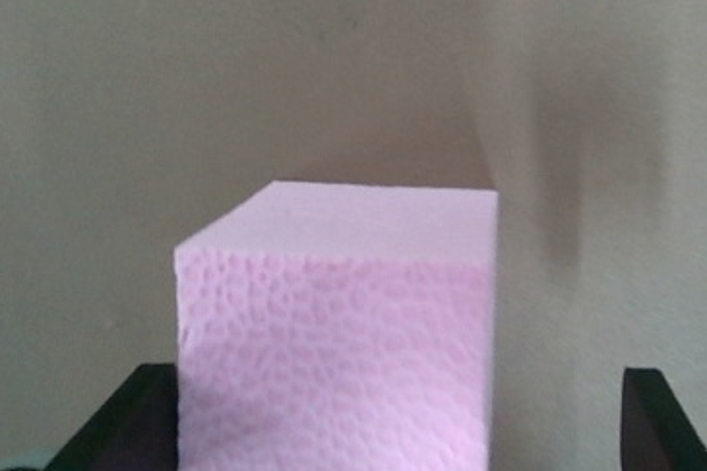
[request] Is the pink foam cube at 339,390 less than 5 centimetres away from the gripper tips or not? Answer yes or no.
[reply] yes
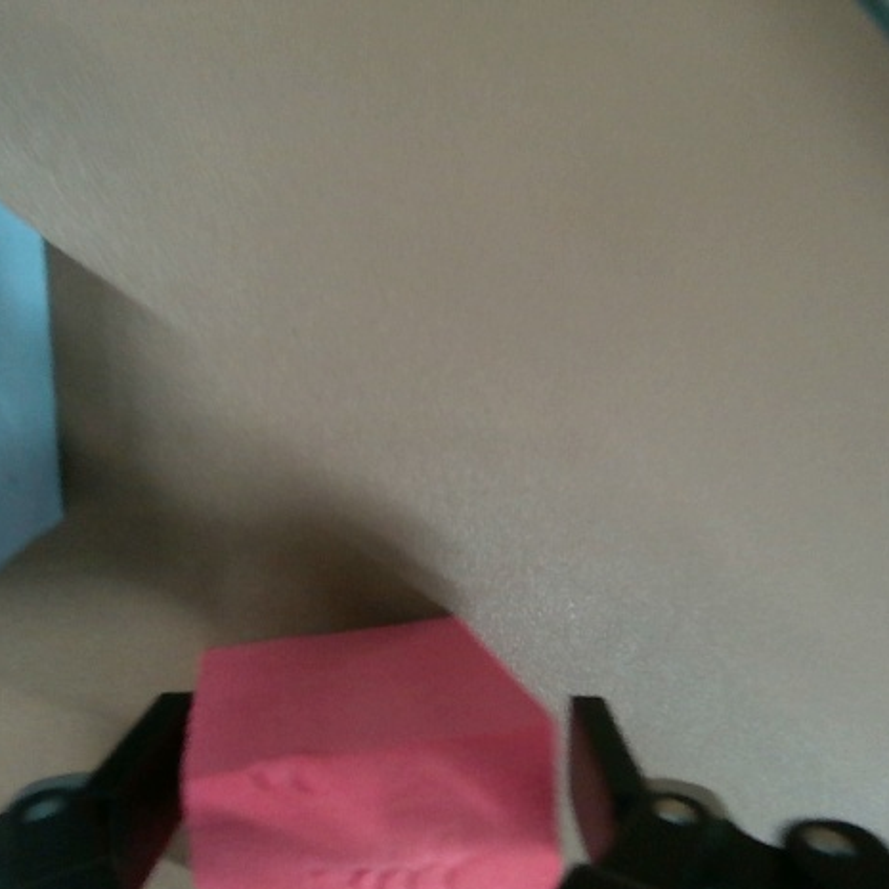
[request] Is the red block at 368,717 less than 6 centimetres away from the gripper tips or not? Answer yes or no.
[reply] yes
